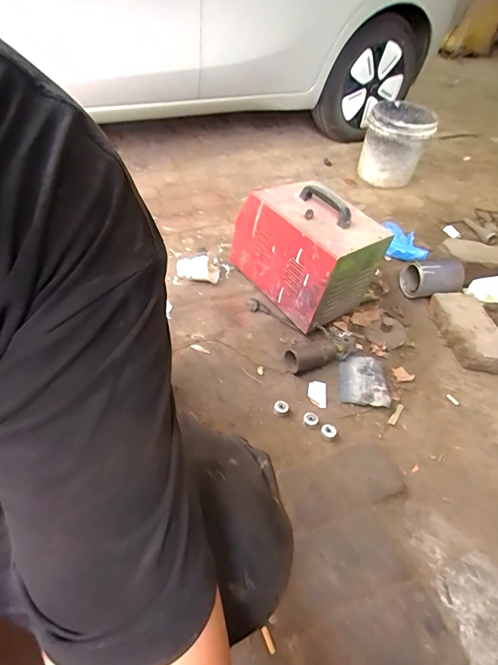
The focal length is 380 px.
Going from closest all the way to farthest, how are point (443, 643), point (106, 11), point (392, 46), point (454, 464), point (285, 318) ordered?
point (443, 643)
point (454, 464)
point (285, 318)
point (106, 11)
point (392, 46)

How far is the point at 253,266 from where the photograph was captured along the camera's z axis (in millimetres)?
1050

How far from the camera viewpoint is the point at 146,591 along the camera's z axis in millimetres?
181

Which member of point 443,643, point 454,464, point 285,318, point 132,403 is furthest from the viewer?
point 285,318

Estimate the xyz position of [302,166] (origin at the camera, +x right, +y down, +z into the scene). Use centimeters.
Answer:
(24.3, -75.4, 174.2)

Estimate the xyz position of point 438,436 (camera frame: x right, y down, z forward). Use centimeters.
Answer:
(41.1, 22.6, 83.1)

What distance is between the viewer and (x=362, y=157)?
1609mm

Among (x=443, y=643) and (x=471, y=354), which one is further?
(x=471, y=354)

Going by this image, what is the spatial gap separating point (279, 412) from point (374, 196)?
1127mm

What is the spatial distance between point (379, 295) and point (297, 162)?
97.3 cm

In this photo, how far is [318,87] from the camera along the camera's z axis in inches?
75.43

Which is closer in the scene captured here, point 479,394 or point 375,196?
point 479,394

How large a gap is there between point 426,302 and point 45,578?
1.093m

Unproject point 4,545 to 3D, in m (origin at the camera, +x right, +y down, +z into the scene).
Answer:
(-0.195, 0.170, 0.305)

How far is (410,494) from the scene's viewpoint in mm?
737

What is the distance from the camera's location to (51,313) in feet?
0.537

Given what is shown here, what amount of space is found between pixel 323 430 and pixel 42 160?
73.3 centimetres

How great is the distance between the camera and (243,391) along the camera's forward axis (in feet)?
2.884

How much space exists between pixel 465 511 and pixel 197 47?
159.9cm

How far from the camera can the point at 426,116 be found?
4.495 ft

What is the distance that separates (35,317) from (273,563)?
232 mm

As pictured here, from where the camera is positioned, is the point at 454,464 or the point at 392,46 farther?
the point at 392,46

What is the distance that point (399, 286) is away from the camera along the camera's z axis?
114.8cm
